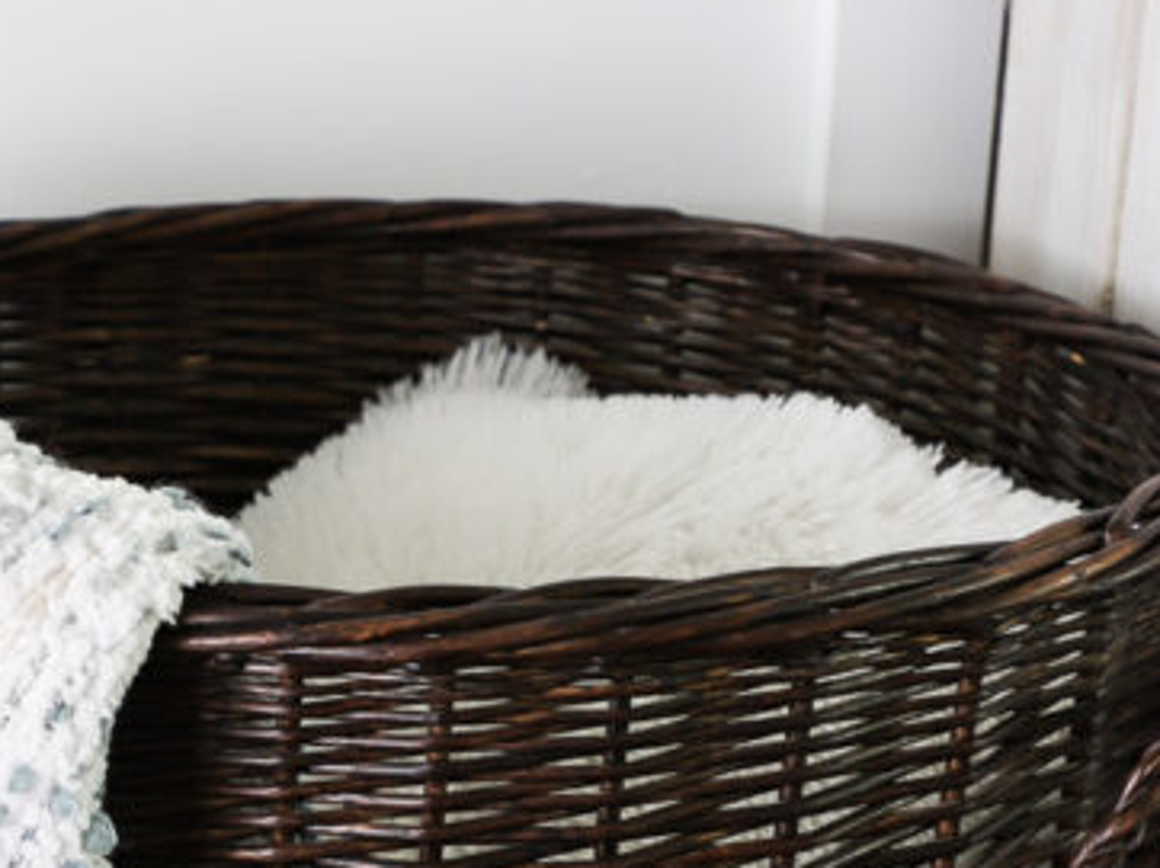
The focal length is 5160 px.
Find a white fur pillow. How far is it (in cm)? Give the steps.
Location: (610, 488)
Edge pixels: (251, 501), (1059, 501)
Apparent size = 1059 - 251 = 808 px
Physical size ≈ 28.4 cm
Depth = focal length × physical size / apparent size = 5160 × 28.4 / 808 = 181.4 cm
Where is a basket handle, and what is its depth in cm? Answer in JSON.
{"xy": [1139, 824], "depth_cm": 158.2}
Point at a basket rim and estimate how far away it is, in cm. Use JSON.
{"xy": [687, 600], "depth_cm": 149.3}
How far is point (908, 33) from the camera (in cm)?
201.7
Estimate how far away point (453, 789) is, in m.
1.494
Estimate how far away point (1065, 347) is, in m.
1.857
